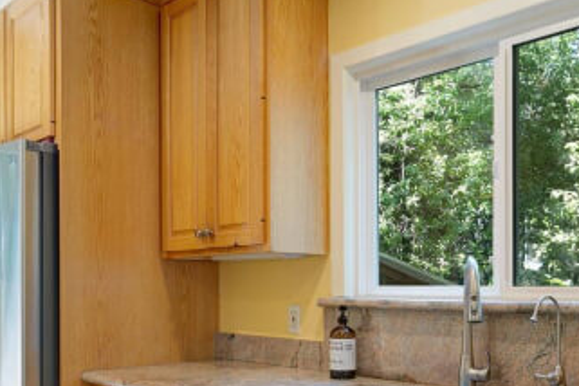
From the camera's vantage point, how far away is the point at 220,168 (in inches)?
95.3

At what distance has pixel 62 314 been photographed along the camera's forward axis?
7.78 feet

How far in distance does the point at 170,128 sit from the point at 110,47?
39cm

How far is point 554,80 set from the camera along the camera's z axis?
1.96 metres

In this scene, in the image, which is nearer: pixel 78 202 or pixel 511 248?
pixel 511 248

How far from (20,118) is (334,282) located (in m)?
1.46

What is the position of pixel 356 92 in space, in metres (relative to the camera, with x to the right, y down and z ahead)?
(0.26, -0.37, 2.48)

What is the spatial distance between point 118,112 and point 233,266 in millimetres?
801

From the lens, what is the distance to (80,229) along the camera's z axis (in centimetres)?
245

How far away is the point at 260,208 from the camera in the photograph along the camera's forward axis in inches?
89.0

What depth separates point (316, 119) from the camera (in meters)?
2.44

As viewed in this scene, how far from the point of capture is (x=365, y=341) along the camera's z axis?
224 centimetres

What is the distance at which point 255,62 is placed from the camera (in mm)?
2312

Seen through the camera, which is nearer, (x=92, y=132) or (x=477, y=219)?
(x=477, y=219)

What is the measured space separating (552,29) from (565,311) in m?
0.85

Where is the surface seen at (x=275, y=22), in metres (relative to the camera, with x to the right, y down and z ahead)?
(-0.05, -0.59, 2.33)

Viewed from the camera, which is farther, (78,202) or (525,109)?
(78,202)

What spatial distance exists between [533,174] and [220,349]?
1.54 m

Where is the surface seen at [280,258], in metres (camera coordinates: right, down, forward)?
(-0.03, 0.27, 2.59)

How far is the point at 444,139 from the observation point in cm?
226

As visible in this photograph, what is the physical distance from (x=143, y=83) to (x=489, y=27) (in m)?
1.40
